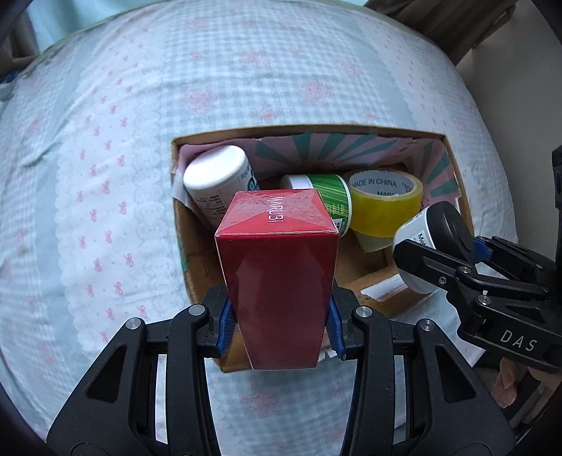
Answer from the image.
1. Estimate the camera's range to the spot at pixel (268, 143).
17.2 cm
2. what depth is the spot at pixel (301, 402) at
22.4 cm
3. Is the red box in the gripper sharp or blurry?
Sharp
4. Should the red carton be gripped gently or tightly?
Gently
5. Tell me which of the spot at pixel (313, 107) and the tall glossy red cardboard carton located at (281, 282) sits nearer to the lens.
the tall glossy red cardboard carton located at (281, 282)
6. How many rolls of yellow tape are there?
There is one roll of yellow tape.
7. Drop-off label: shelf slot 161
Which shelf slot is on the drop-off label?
The label says shelf slot 161.
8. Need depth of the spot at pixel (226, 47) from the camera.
26.7 cm
